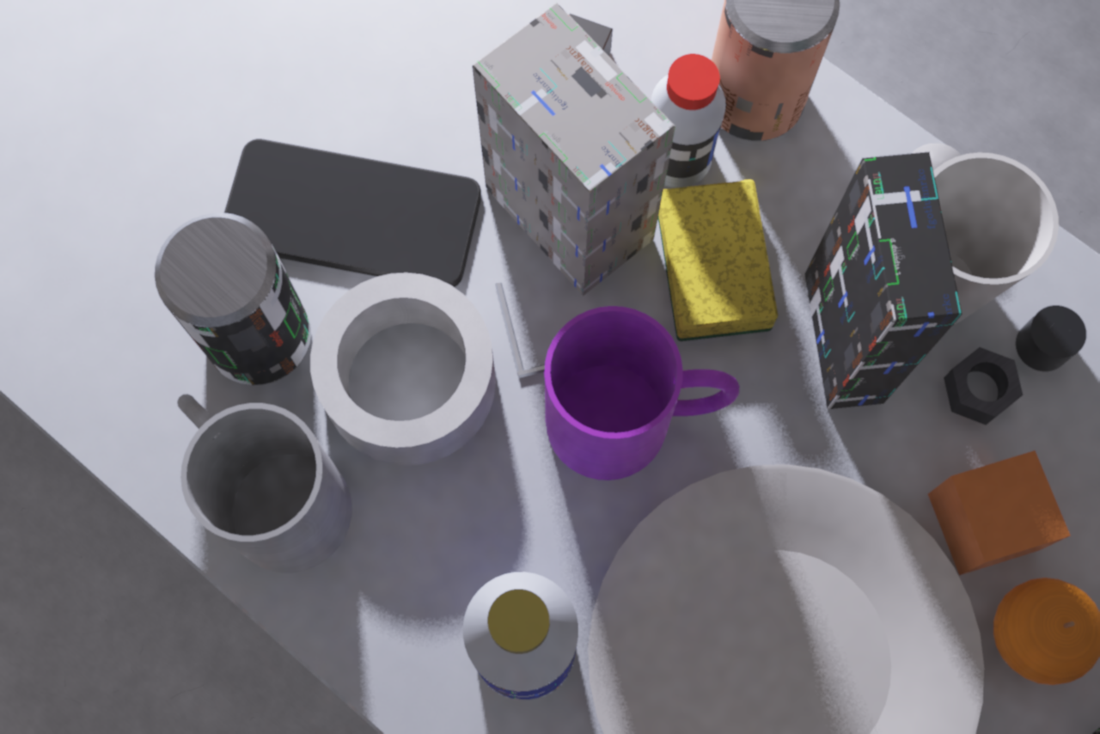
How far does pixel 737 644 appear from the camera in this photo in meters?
0.802

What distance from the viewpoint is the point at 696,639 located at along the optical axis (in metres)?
0.803

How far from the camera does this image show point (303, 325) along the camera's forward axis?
83.2cm

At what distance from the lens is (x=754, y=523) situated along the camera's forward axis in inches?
32.15

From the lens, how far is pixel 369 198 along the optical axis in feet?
2.883

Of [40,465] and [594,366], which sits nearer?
[594,366]

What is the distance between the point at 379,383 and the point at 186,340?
0.124 meters

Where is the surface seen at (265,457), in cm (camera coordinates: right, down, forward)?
(-17.1, 5.5, 82.8)

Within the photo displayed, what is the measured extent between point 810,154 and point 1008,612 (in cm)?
31.5

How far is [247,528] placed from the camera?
822 millimetres

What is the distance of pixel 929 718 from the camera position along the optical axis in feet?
2.561

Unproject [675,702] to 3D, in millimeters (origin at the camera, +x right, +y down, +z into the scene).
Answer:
(72, 193, 792)

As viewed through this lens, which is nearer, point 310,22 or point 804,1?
point 804,1

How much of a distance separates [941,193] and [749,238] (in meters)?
0.117

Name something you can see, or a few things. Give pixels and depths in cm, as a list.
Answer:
- bottle (522, 635): 65.8 cm
- mug (620, 391): 84.6 cm

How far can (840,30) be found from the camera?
5.619ft

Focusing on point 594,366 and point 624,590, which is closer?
point 624,590

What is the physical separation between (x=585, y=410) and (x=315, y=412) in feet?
0.544
